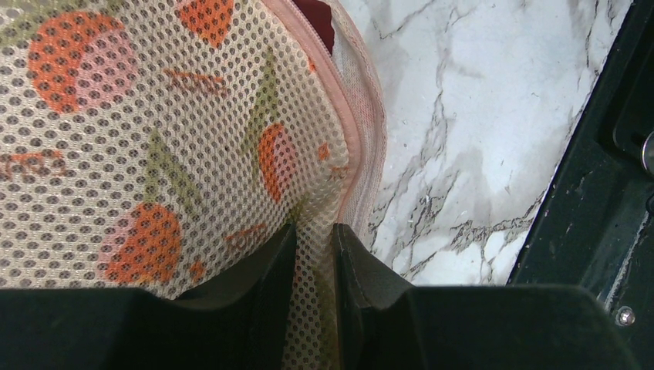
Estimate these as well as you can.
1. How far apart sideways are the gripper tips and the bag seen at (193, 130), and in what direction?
Just about 4.0 cm left.
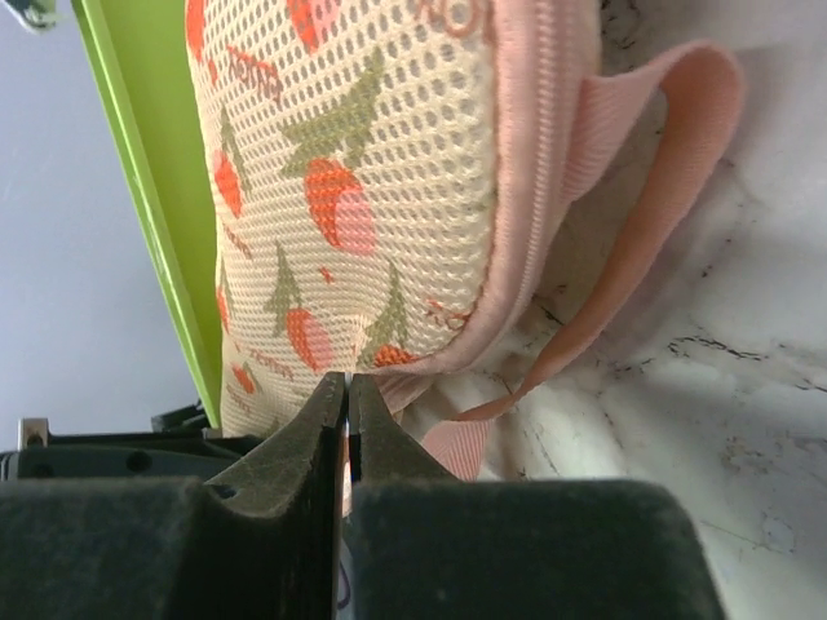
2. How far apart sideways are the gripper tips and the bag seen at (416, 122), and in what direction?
Just about 1.4 cm right.
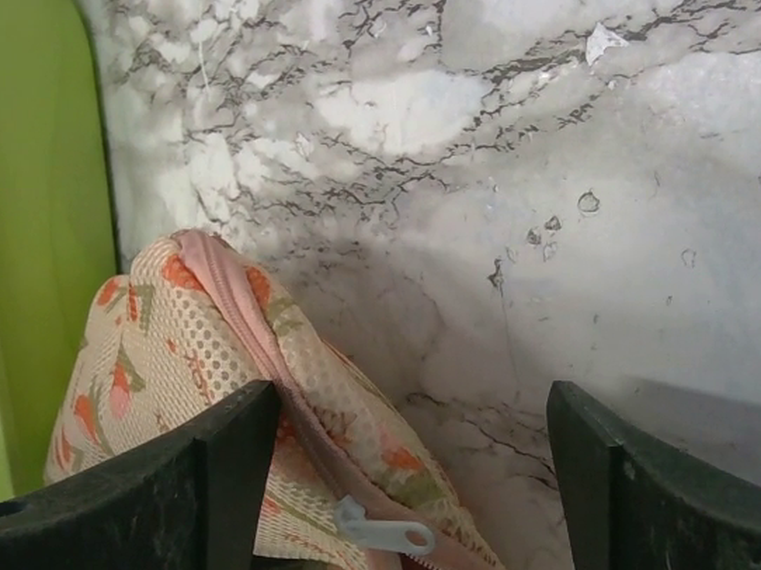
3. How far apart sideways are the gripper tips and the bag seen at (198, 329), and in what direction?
Just about 5.5 cm left.
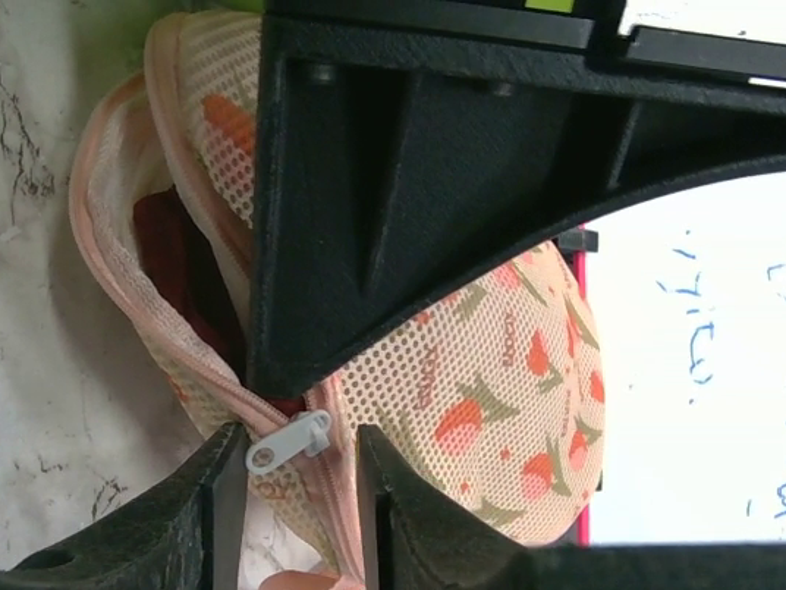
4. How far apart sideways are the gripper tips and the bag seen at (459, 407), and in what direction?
Just about 5.1 cm right.
